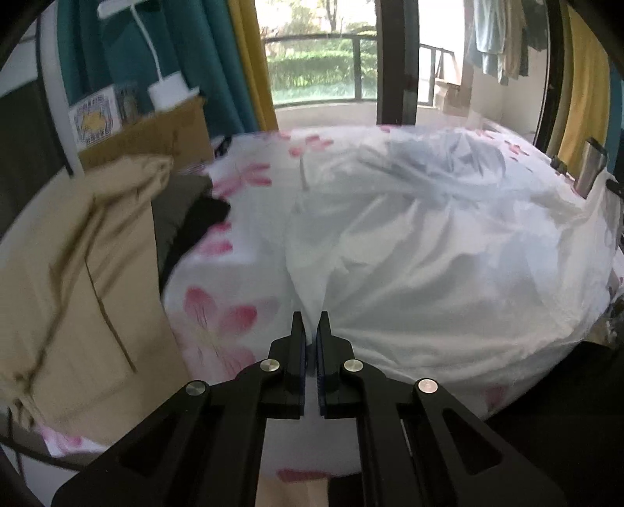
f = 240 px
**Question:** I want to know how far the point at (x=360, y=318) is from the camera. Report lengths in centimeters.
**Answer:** 17.5 centimeters

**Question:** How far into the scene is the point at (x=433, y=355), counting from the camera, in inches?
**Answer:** 6.0 inches

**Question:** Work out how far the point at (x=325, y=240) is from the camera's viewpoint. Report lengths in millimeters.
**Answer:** 229 millimeters

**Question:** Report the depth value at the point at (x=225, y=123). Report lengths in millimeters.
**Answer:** 464 millimeters

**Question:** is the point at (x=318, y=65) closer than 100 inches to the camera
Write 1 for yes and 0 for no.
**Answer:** 1

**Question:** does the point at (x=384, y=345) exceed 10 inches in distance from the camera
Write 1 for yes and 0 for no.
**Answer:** 0

